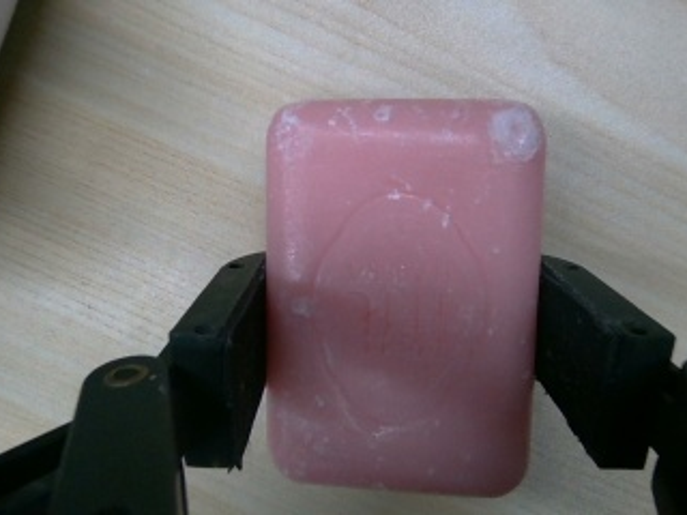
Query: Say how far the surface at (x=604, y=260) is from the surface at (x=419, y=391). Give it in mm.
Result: 59 millimetres
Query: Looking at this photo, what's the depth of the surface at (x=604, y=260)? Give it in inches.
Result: 4.2 inches
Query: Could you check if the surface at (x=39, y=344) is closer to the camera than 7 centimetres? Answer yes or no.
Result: No
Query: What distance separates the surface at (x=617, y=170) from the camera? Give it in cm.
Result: 10.5 centimetres
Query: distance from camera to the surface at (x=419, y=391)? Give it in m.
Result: 0.082 metres
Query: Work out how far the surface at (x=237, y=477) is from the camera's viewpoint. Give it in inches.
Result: 4.9 inches
